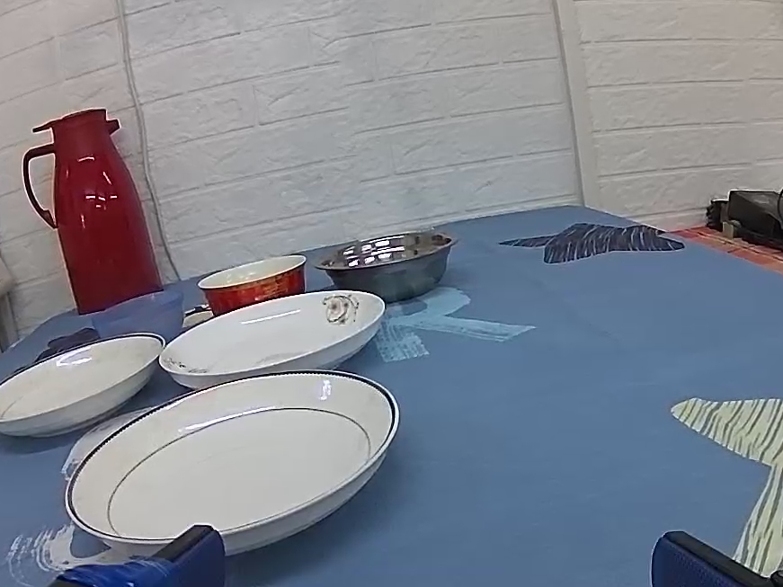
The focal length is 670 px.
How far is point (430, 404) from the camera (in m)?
0.41
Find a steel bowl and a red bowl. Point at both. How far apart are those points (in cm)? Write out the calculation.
Steel bowl: at (398, 268), depth ≈ 60.6 cm
Red bowl: at (228, 297), depth ≈ 58.4 cm
Difference across the image ≈ 15.5 cm
Depth difference = 60.6 - 58.4 = 2.2 cm
Distance = √(difference across the image² + depth difference²) = √(15.5² + 2.2²) = 15.7 cm
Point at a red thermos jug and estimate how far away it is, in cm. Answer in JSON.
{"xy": [98, 223], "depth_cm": 84.4}
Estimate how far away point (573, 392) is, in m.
0.39
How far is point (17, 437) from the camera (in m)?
0.46
